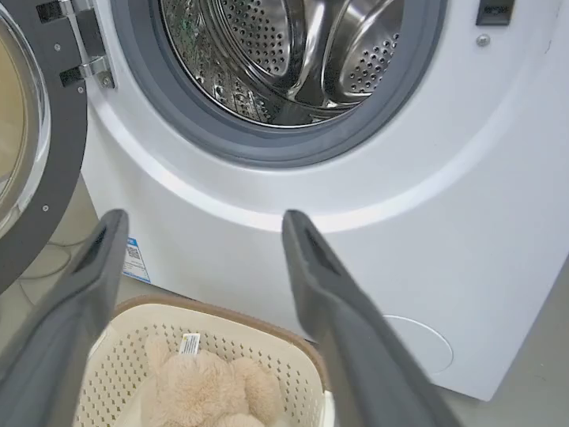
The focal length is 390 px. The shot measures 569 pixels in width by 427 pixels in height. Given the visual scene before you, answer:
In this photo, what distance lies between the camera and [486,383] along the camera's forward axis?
528 mm

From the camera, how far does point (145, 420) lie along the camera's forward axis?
0.446 metres

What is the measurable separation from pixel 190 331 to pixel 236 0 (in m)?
0.602

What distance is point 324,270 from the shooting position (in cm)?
9.2

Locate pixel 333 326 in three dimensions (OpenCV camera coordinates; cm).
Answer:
(0.9, 2.2, 8.1)

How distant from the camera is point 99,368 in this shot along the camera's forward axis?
471 mm

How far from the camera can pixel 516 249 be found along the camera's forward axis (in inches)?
15.98

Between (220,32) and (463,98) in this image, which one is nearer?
(463,98)

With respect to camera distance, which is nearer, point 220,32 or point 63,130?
point 63,130

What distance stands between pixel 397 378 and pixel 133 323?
507 millimetres

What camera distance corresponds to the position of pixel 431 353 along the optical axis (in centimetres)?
52.7

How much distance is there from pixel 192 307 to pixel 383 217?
26.0cm

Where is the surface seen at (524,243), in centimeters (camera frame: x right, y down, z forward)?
(21.1, 2.6, 39.9)

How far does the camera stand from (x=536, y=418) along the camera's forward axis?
0.564 metres

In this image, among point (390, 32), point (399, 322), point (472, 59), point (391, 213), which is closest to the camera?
point (472, 59)

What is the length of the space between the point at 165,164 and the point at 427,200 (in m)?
0.320

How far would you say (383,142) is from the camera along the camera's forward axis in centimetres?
40.3
